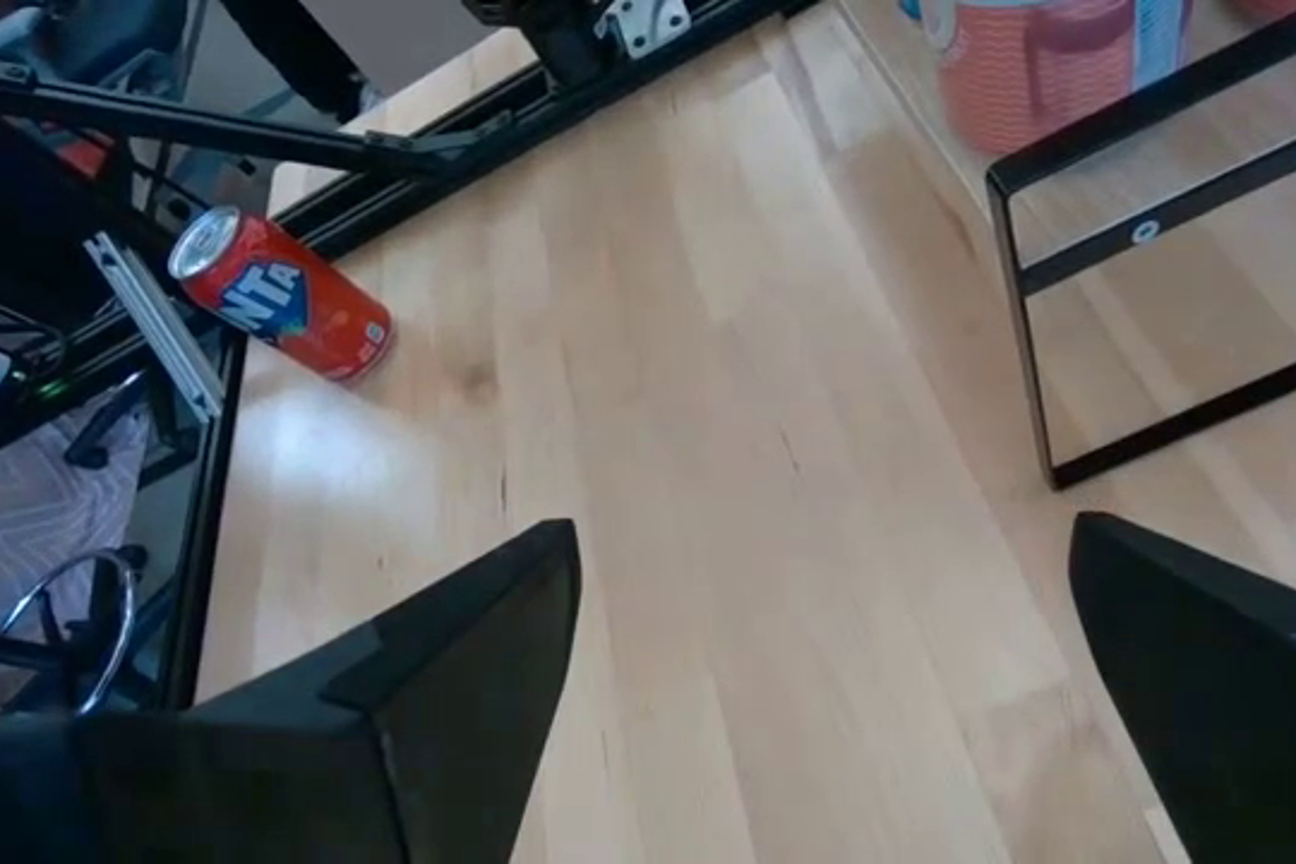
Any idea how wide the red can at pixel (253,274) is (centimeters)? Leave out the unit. 6.2
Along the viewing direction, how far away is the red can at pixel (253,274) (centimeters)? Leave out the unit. 45.9
